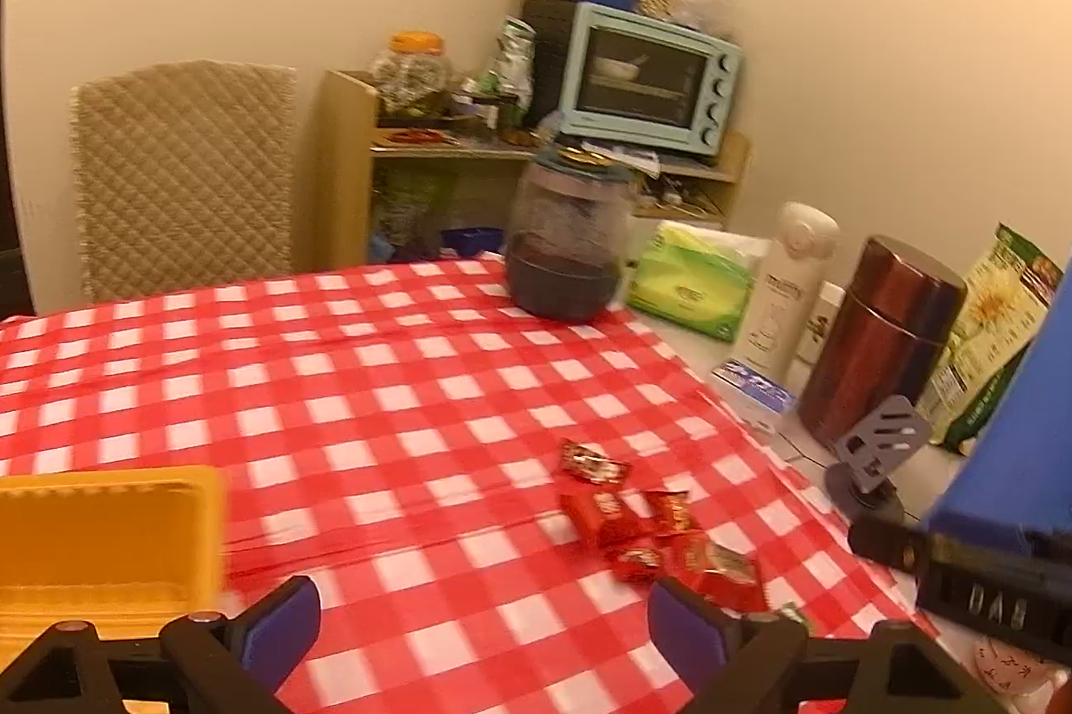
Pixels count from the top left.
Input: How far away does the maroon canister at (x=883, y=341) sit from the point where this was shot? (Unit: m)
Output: It's roughly 0.450 m from the lens.
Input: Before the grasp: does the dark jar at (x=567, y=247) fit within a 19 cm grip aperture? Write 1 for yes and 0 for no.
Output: 1
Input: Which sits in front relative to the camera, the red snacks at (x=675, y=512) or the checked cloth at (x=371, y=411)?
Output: The red snacks is closer.
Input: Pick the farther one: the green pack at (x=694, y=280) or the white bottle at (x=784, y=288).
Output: The green pack is more distant.
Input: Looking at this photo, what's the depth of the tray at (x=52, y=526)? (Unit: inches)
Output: Estimated at 10.7 in.
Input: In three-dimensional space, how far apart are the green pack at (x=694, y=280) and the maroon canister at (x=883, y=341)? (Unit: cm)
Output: About 24.4 cm, straight-line.
